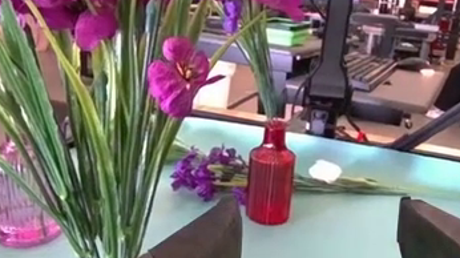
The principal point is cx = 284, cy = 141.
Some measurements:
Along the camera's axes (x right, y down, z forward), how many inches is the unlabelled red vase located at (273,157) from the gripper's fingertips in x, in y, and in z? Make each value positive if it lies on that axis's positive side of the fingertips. (-0.9, 0.0, 16.3)
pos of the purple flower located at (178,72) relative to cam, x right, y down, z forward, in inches (-1.9, -1.2, 7.7)
